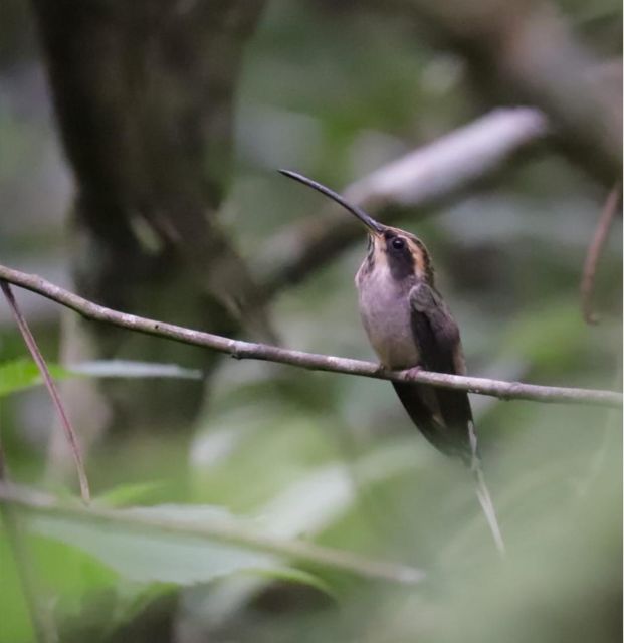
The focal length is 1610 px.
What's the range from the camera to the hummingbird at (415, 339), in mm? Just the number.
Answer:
495
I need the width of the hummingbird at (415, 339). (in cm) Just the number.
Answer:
2.6
